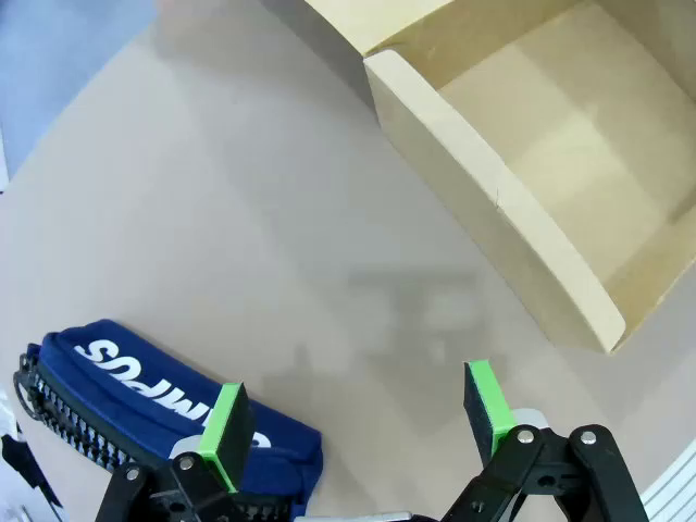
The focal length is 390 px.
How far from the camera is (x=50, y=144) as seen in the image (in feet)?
1.060

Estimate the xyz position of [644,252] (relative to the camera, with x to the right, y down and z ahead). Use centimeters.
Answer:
(20.4, -1.0, 21.9)

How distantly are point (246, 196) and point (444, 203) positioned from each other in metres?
0.139

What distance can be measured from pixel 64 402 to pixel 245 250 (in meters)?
0.159

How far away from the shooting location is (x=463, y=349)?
240 millimetres

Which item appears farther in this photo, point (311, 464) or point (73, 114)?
point (73, 114)

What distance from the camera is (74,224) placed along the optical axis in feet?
0.990

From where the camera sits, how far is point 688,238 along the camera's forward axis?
0.167 meters

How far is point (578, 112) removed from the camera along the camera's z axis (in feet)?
0.791

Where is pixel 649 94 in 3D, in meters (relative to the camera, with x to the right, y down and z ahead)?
(0.245, -0.141, 0.232)

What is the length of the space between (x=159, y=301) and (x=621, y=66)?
0.417 metres

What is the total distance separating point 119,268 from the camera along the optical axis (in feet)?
0.942

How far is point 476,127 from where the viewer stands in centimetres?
25.2

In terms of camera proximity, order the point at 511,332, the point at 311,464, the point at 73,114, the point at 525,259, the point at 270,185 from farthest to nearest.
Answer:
the point at 73,114
the point at 270,185
the point at 511,332
the point at 311,464
the point at 525,259

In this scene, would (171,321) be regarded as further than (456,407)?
Yes

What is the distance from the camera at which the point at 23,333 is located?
0.991 ft

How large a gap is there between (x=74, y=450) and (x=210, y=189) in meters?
0.280

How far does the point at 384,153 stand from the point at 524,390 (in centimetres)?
18.5

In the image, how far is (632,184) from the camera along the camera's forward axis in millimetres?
230

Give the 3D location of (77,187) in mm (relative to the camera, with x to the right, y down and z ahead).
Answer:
(-258, -75, 306)

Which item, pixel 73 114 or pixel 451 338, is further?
pixel 73 114

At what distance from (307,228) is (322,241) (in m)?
0.014

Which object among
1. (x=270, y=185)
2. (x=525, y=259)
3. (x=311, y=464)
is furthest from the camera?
(x=270, y=185)
